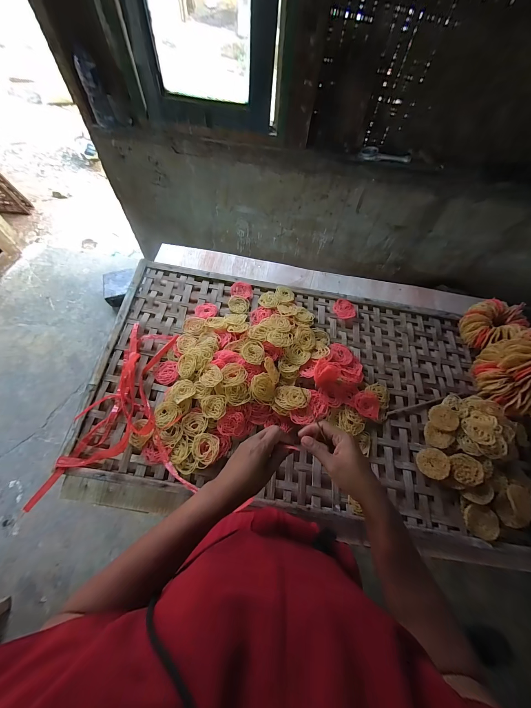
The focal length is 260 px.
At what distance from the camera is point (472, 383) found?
727mm

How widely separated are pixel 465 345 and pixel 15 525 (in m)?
1.82

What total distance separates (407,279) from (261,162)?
928 mm

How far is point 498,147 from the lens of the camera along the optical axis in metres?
0.98

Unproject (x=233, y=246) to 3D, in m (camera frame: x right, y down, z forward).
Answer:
(-0.173, -0.580, 1.408)

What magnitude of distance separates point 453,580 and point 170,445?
1377mm

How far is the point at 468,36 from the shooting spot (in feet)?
2.45

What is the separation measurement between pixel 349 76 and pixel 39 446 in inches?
75.78

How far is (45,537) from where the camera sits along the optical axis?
1.07 meters

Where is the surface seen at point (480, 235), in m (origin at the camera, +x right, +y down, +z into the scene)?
(0.960, -0.531, 1.166)

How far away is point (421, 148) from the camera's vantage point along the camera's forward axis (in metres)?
0.98

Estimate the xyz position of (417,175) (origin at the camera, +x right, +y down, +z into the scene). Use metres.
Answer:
(0.564, -0.661, 0.969)

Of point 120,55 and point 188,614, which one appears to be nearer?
point 188,614

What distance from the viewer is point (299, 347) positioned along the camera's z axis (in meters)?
0.73

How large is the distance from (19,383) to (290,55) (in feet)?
5.88

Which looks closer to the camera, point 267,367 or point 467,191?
point 267,367

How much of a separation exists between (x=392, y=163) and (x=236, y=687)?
128.5 centimetres

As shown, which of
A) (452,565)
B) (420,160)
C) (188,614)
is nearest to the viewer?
(188,614)

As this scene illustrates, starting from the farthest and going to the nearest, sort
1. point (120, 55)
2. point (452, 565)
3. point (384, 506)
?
point (452, 565)
point (120, 55)
point (384, 506)

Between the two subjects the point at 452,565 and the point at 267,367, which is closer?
the point at 267,367

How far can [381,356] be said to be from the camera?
76.0 centimetres

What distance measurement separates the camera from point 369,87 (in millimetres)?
886

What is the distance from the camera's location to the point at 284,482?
607 mm
